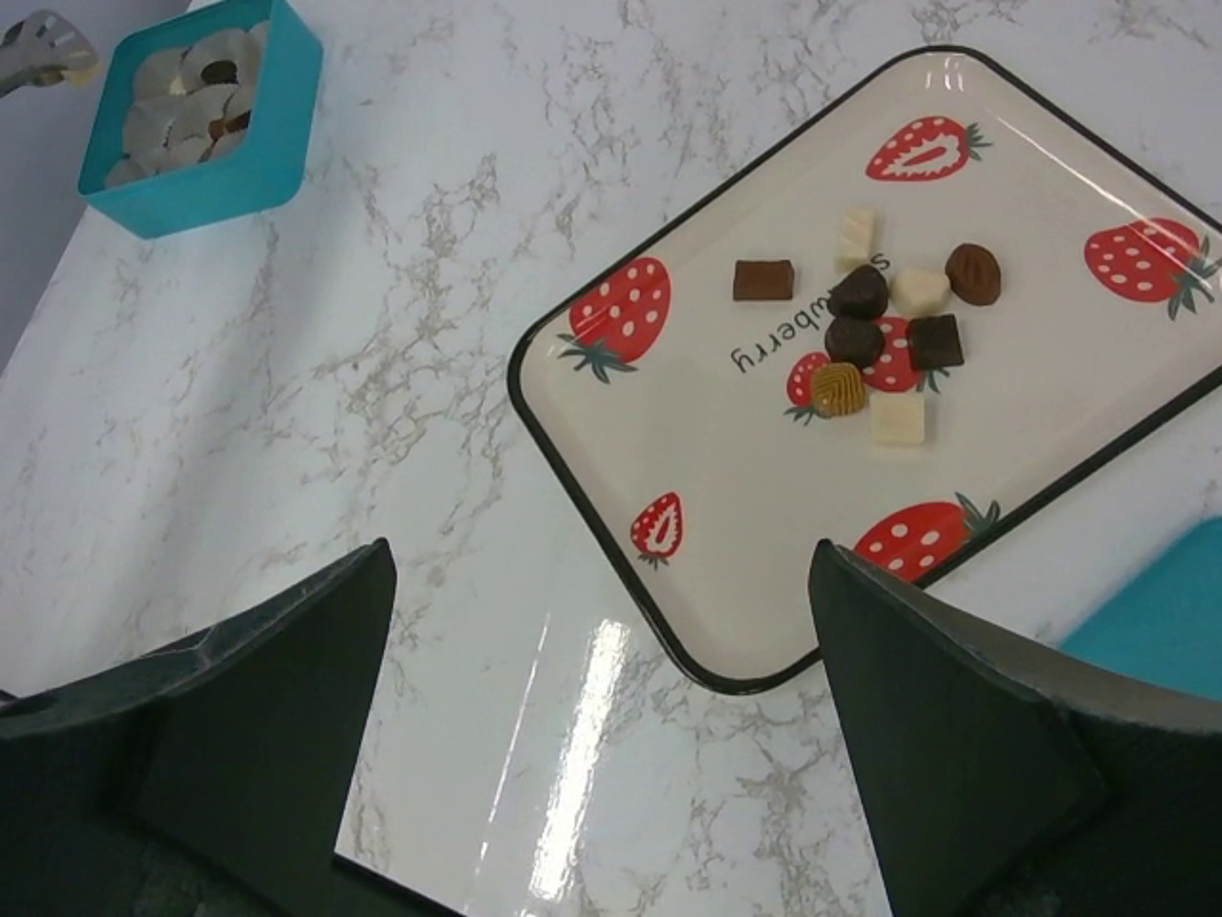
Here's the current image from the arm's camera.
(1) Work out how far the strawberry-printed tray is from the camera's viewpoint.
Solution: 45.5cm
(2) How wide do my fingers need to spread to hold the chocolate at (860, 297)?
Solution: 3.1cm
(3) How long would a straight line from the strawberry-printed tray at (659, 390) to the chocolate at (860, 297) be?
Solution: 12.6cm
